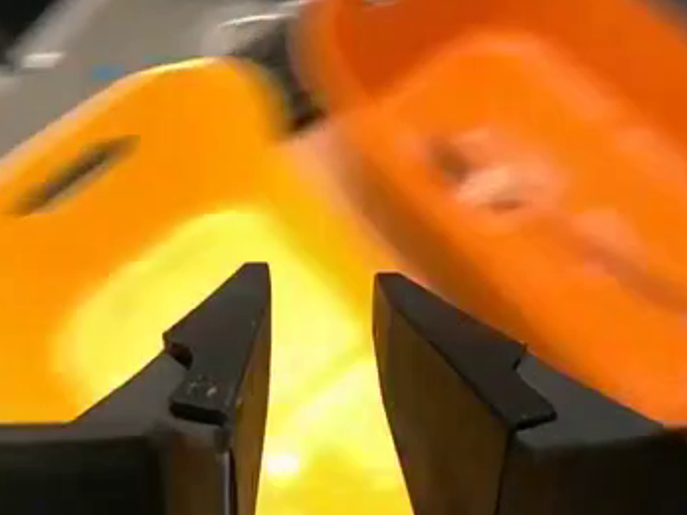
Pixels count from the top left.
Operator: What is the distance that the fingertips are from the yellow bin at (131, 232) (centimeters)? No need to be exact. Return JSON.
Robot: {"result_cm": 26}
